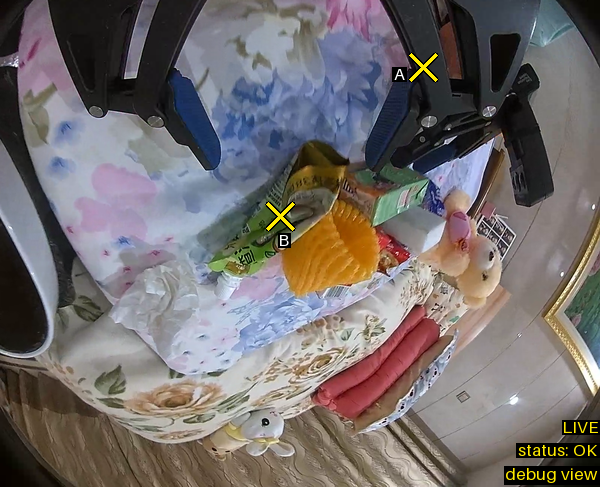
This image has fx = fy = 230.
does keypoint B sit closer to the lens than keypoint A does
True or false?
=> False.
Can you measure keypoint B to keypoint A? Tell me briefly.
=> About 4.7 inches, straight-line.
